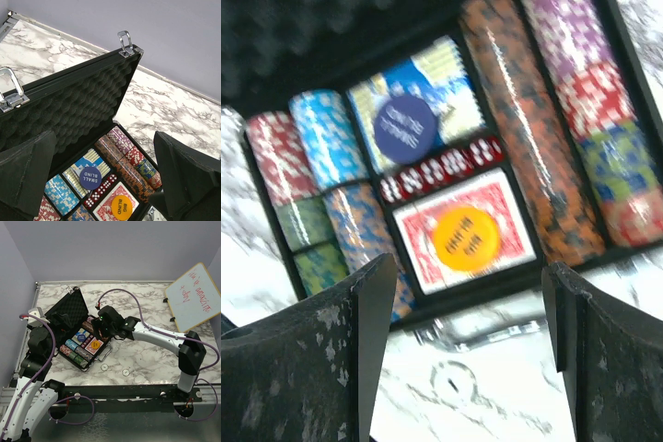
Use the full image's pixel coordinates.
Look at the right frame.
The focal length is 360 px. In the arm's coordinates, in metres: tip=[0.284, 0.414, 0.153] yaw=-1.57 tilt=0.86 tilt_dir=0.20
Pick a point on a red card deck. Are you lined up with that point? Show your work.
Red card deck: at (417, 258)
Spot straight below the gripper: (512, 245)
Offset right in the image ≈ -0.072 m
Offset up in the image ≈ -0.010 m
Image right, in the arm's axes = (cos(yaw), sin(yaw)) = (cos(-1.57), sin(-1.57)) = (0.001, -1.000)
Image up, in the arm's axes = (-sin(yaw), cos(yaw)) = (1.000, 0.001)
Move = offset right × image right + offset up × image up = -0.072 × (0.001, -1.000) + (-0.010) × (1.000, 0.001) = (-0.010, 0.072) m
Target = tip + move = (0.284, 0.414) + (-0.010, 0.072) = (0.274, 0.486) m
Distance to move = √((-0.010)² + 0.072²) = 0.073 m
Lined up (within 0.02 m)? 0.073 ≥ 0.02, so no
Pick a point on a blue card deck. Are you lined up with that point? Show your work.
Blue card deck: at (454, 91)
Spot straight below the gripper: (512, 245)
Offset right in the image ≈ -0.038 m
Offset up in the image ≈ 0.109 m
Image right, in the arm's axes = (cos(yaw), sin(yaw)) = (cos(-1.57), sin(-1.57)) = (0.001, -1.000)
Image up, in the arm's axes = (-sin(yaw), cos(yaw)) = (1.000, 0.001)
Move = offset right × image right + offset up × image up = -0.038 × (0.001, -1.000) + 0.109 × (1.000, 0.001) = (0.109, 0.038) m
Target = tip + move = (0.284, 0.414) + (0.109, 0.038) = (0.393, 0.452) m
Distance to move = √(0.109² + 0.038²) = 0.115 m
Lined up (within 0.02 m)? 0.115 ≥ 0.02, so no
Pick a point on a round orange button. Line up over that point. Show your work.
Round orange button: at (468, 237)
Spot straight below the gripper: (512, 245)
Offset right in the image ≈ -0.029 m
Offset up in the image ≈ 0.006 m
Image right, in the arm's axes = (cos(yaw), sin(yaw)) = (cos(-1.57), sin(-1.57)) = (0.001, -1.000)
Image up, in the arm's axes = (-sin(yaw), cos(yaw)) = (1.000, 0.001)
Move = offset right × image right + offset up × image up = -0.029 × (0.001, -1.000) + 0.006 × (1.000, 0.001) = (0.006, 0.029) m
Target = tip + move = (0.284, 0.414) + (0.006, 0.029) = (0.290, 0.443) m
Distance to move = √(0.006² + 0.029²) = 0.030 m
Lined up before moving (within 0.02 m)? 0.030 ≥ 0.02, so no
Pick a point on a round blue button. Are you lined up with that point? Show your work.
Round blue button: at (404, 128)
Spot straight below the gripper: (512, 245)
Offset right in the image ≈ -0.072 m
Offset up in the image ≈ 0.083 m
Image right, in the arm's axes = (cos(yaw), sin(yaw)) = (cos(-1.57), sin(-1.57)) = (0.001, -1.000)
Image up, in the arm's axes = (-sin(yaw), cos(yaw)) = (1.000, 0.001)
Move = offset right × image right + offset up × image up = -0.072 × (0.001, -1.000) + 0.083 × (1.000, 0.001) = (0.083, 0.072) m
Target = tip + move = (0.284, 0.414) + (0.083, 0.072) = (0.367, 0.486) m
Distance to move = √(0.083² + 0.072²) = 0.110 m
Lined up (within 0.02 m)? 0.110 ≥ 0.02, so no
